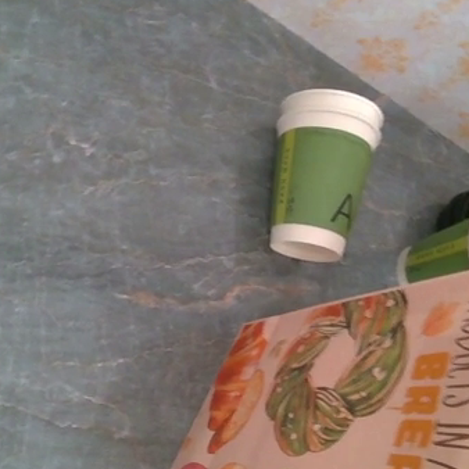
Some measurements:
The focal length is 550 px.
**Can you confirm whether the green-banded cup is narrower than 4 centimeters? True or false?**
False

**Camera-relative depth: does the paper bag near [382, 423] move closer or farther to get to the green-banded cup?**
Farther

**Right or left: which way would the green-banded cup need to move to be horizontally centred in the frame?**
Left

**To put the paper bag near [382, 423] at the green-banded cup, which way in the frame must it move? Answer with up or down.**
Up

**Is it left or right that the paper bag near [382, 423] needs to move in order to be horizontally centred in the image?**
Left

